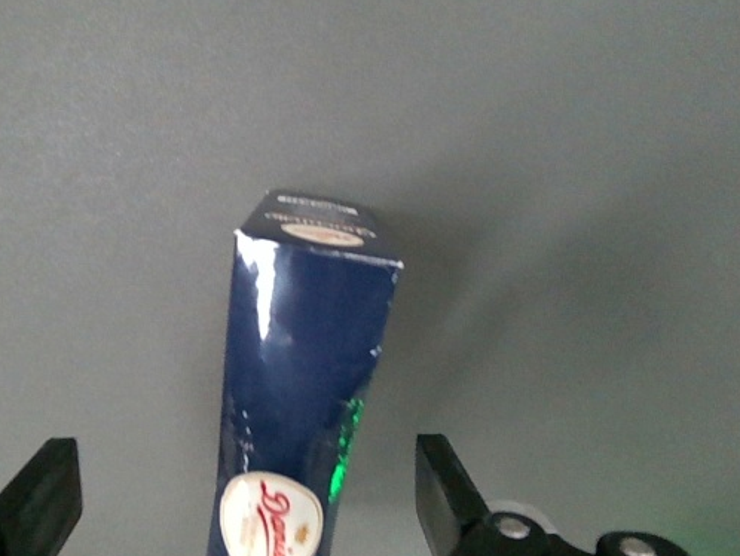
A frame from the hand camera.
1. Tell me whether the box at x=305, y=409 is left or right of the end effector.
right
